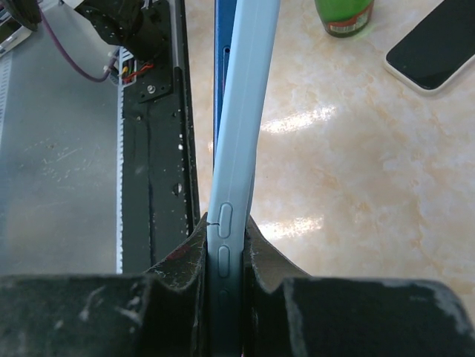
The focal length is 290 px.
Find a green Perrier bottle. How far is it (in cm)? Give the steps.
Location: (344, 18)
Edge pixels: (320, 18), (369, 18)
Size in the image = 369 - 320 = 49 px
Physical size ≈ 5.9 cm
Depth = focal length × physical size / size in the image = 290 × 5.9 / 49 = 34.9 cm
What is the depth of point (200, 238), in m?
0.108
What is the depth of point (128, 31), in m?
0.413
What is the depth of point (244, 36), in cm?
7.8
